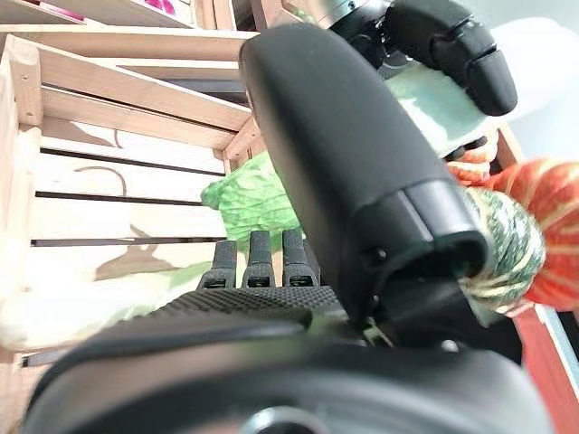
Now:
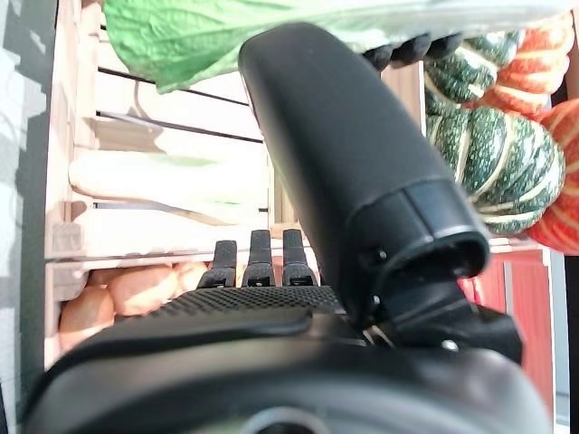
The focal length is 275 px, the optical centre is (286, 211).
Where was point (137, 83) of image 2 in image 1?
[82, 205]
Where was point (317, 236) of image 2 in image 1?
on the gripper
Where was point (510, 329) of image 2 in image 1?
on the gripper
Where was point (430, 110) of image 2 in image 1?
hidden
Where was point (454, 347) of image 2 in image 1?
on the gripper
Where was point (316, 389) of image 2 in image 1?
on the gripper
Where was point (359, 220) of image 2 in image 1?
on the gripper
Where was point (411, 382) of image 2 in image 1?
on the gripper
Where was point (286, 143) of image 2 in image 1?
on the gripper
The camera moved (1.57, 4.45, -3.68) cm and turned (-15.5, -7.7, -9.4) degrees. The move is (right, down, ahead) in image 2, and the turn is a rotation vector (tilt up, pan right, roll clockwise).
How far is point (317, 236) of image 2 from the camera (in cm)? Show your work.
In image 1: it moves with the camera, so can't triangulate
Estimated depth ~ 6.4 cm
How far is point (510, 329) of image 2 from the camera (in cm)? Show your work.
In image 1: it moves with the camera, so can't triangulate
Estimated depth ~ 5.3 cm
